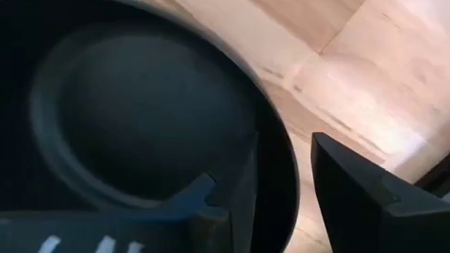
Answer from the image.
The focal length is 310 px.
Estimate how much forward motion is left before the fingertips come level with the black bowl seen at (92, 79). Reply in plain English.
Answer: Projected onto the approach axis, the distance from the fingertips to the black bowl seen at (92, 79) comes to 6.1 cm.
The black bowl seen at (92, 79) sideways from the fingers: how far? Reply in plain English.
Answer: The left/right displacement of the black bowl seen at (92, 79) relative to the tool tip is 10.0 cm to the left.
